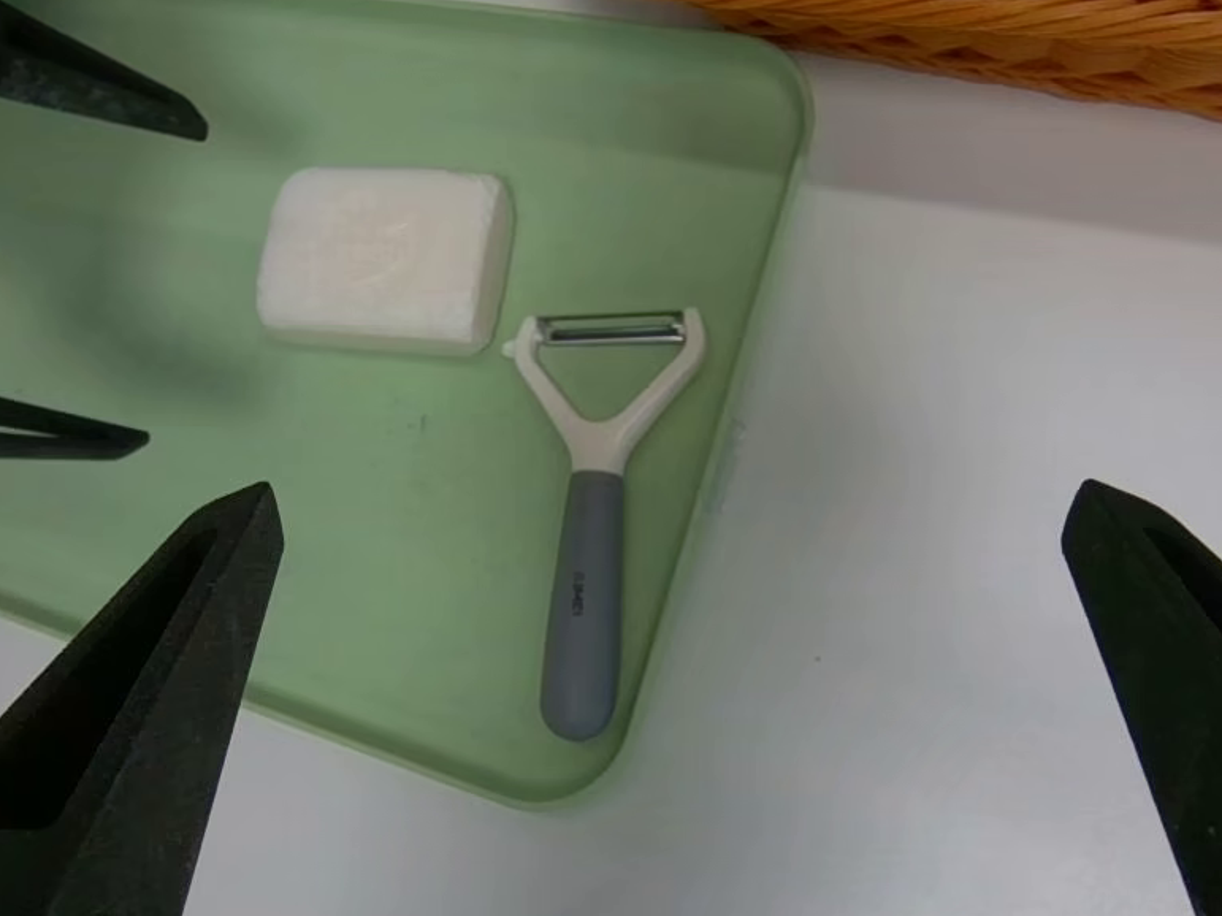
An arrow in the image starts at the peeler and ends at the white block at <385, 254>. Ignoring vertical movement, which way does it point, left or right?
Answer: left
Is it untrue that the white block at <385, 254> is not left of the peeler?
Answer: yes
If the image is covered over from the top downward, is the white block at <385, 254> hidden before the peeler?
Answer: yes
If the robot kept only the right half of the image, would the part of the green tray at <61, 297> still be visible?
Answer: no
Which half of the picture would contain the part of the green tray at <61, 297>, right or left, after a flip that keeps the left and right edges where they are?
Answer: left
